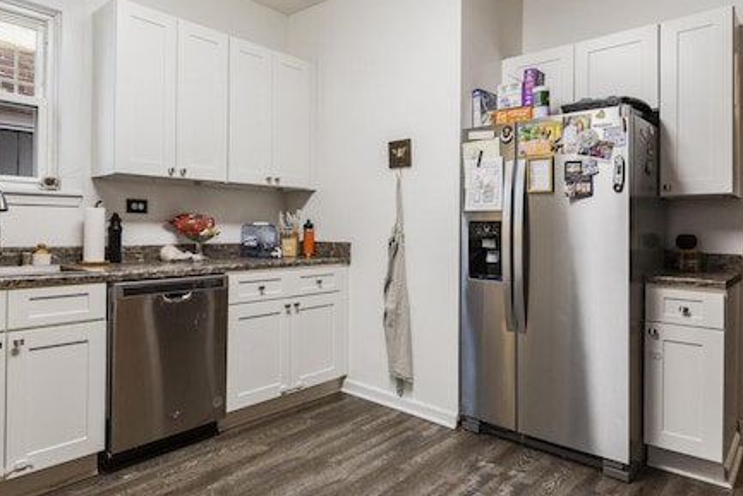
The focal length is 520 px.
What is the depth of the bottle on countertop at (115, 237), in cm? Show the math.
Endpoints: (114, 212), (114, 263)
Real size ≈ 28.8 cm
Size in the image = 263 − 212 = 51 px
Depth = focal length × real size ÷ size in the image = 520 × 28.8 ÷ 51 = 293.6 cm
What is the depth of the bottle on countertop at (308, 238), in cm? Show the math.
Endpoints: (308, 218), (308, 257)
Real size ≈ 27.8 cm
Size in the image = 257 − 218 = 39 px
Depth = focal length × real size ÷ size in the image = 520 × 27.8 ÷ 39 = 370.7 cm
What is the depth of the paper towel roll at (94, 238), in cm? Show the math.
Endpoints: (95, 206), (94, 263)
Real size ≈ 30.6 cm
Size in the image = √((95 − 94)² + (263 − 206)²) = 57 px
Depth = focal length × real size ÷ size in the image = 520 × 30.6 ÷ 57 = 279.2 cm
